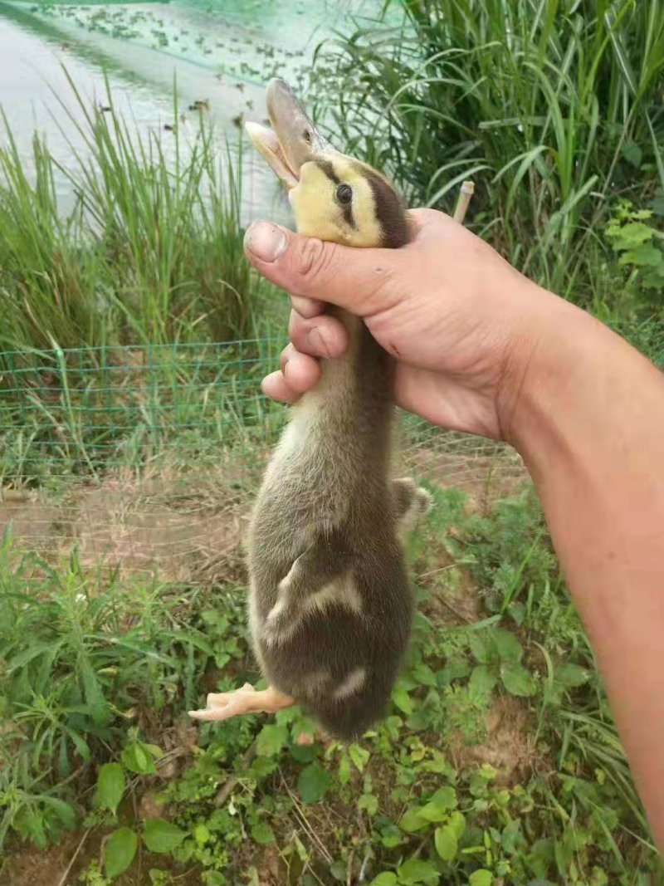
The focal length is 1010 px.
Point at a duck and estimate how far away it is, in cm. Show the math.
Position in the image: (333, 477)
Opposite edges: (290, 89), (328, 731)
Apparent size = √((328 - 290)² + (731 - 89)²) = 643 px
True size ≈ 26.0 cm
Distance = focal length · true size / apparent size = 1010 · 26.0 / 643 = 40.8 cm
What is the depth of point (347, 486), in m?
0.408
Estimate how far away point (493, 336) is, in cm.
38.9
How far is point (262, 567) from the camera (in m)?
0.433
